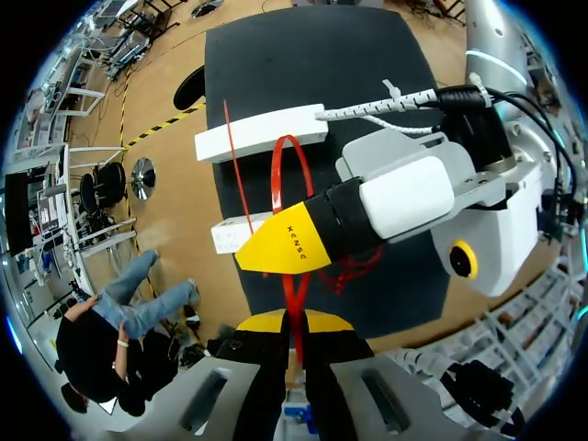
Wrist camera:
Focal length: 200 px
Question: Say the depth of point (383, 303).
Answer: approximately 54.2 cm

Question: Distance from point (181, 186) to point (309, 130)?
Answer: approximately 132.8 cm

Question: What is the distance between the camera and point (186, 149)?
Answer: approximately 121.2 cm

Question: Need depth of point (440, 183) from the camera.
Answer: approximately 4.8 cm

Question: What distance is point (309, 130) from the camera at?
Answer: approximately 33.7 cm

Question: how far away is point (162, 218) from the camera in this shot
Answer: approximately 136.2 cm

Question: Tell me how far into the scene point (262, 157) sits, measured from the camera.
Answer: approximately 46.3 cm

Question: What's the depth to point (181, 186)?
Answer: approximately 128.6 cm

